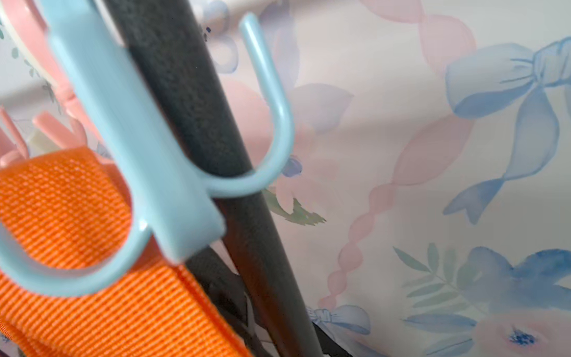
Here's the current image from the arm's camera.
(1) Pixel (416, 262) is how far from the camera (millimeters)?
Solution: Approximately 400 mm
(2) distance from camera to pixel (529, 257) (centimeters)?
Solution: Approximately 34.0 cm
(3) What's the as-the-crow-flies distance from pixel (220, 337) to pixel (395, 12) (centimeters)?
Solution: Approximately 26.5 cm
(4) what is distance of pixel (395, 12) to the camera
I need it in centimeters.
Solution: Approximately 27.4 cm
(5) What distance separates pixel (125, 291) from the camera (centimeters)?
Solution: Approximately 7.9 cm
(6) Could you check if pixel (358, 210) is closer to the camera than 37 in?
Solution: Yes
